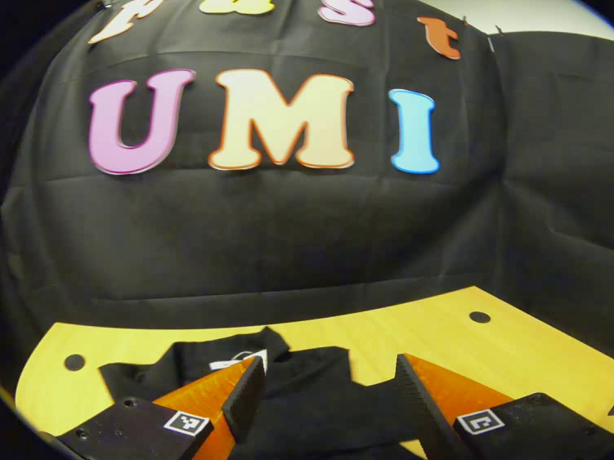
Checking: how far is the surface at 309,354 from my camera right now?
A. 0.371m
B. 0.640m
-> A.
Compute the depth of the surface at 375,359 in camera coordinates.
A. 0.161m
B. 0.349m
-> B.
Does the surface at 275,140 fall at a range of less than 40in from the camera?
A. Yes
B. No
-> A.
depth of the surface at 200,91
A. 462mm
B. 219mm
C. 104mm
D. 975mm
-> A.
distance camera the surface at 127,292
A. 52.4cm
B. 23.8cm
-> A.
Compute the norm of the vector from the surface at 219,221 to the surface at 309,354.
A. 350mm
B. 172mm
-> A.
